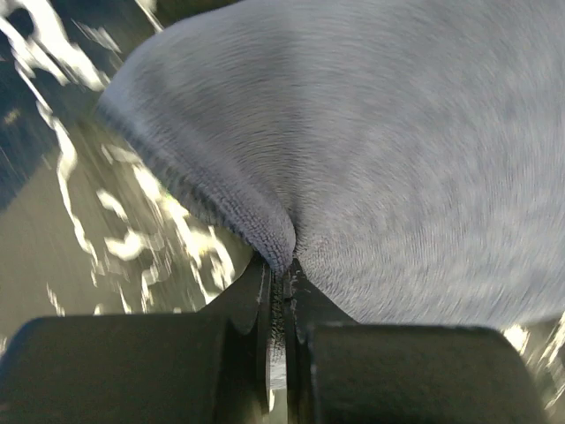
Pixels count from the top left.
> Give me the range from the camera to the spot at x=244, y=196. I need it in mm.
141 millimetres.
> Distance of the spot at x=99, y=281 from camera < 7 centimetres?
No.
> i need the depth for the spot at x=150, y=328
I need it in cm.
3.5 centimetres.
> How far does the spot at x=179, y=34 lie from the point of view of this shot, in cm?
11.6 centimetres.
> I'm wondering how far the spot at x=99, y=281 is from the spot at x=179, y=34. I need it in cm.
11.4 centimetres.
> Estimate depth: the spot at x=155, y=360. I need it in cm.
3.7 centimetres.
